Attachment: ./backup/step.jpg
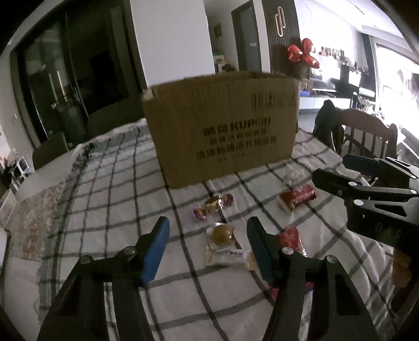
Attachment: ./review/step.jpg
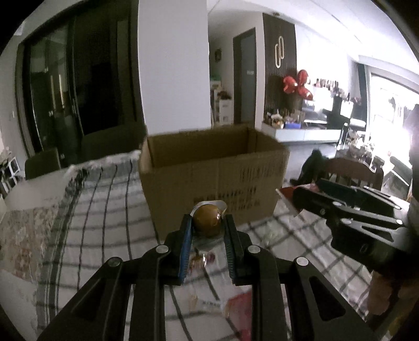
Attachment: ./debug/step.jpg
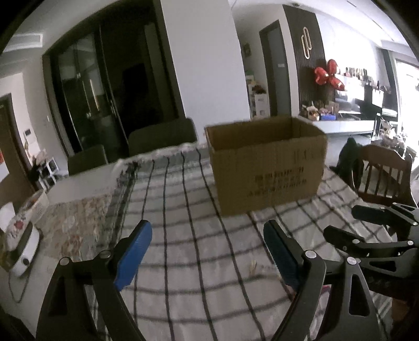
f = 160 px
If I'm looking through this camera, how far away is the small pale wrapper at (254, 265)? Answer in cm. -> 22.5
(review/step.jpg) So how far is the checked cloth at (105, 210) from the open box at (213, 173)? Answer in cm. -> 30.4
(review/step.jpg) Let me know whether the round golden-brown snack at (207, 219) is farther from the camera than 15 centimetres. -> Nope.
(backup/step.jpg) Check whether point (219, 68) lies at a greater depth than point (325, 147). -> Yep.
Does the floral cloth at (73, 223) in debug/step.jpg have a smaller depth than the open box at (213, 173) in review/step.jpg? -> Nope.
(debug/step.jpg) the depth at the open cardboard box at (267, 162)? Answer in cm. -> 25.5
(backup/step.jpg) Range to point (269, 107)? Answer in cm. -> 20.0
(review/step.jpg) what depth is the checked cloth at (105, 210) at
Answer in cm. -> 33.8
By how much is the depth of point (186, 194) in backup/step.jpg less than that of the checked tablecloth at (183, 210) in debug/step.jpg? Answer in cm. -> 11.7
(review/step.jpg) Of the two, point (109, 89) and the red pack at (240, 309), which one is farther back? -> point (109, 89)
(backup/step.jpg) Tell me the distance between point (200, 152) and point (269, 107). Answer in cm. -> 11.9
